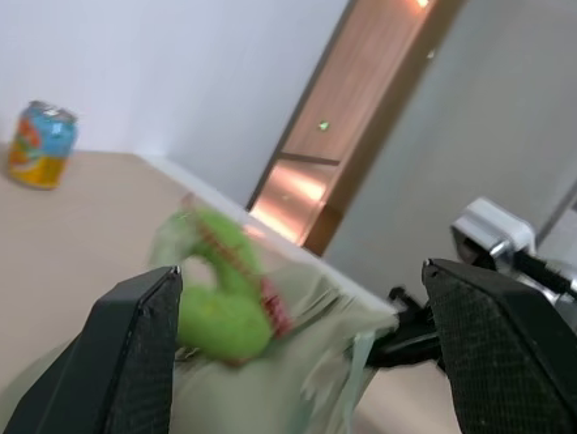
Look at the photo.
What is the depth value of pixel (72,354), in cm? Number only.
7
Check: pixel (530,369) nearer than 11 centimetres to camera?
Yes.
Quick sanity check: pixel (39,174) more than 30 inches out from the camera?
No.
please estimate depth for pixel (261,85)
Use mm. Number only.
1059
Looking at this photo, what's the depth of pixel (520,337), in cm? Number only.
7
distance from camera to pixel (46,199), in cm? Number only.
54
